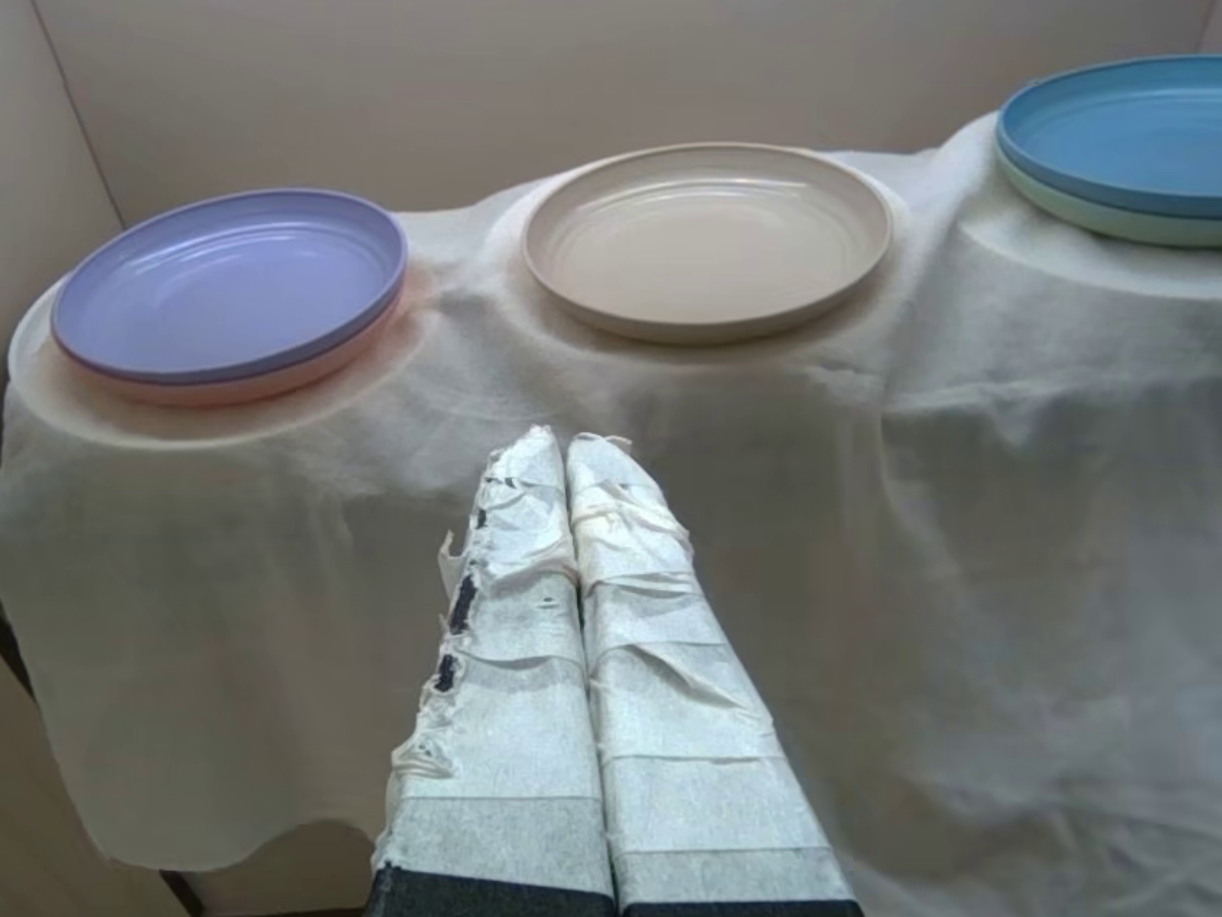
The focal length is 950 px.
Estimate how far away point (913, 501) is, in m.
0.462
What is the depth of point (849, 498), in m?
0.461
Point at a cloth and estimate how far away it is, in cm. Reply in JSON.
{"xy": [1039, 488], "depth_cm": 45.9}
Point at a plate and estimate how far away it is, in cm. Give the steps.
Position in the image: (697, 242)
Opposite edges: (524, 243), (890, 243)
Apparent size = 890 − 524 = 366 px
True size ≈ 20.0 cm
Depth = focal length × true size / apparent size = 950 × 20.0 / 366 = 51.9 cm
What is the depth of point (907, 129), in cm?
69.8
